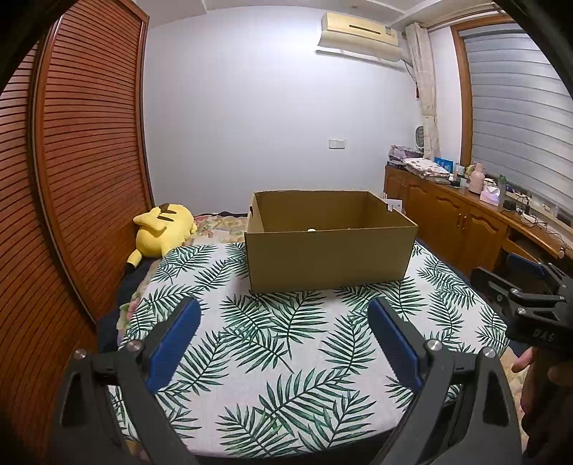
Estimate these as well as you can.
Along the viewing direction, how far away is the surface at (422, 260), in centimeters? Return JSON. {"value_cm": 46.5}
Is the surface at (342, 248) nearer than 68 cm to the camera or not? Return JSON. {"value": true}
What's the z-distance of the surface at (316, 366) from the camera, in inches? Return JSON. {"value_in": 9.8}
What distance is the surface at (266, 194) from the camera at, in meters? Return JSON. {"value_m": 0.536}
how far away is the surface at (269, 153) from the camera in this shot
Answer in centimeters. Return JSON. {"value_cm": 197.5}
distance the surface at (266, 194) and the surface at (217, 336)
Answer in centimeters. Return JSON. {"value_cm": 35.3}
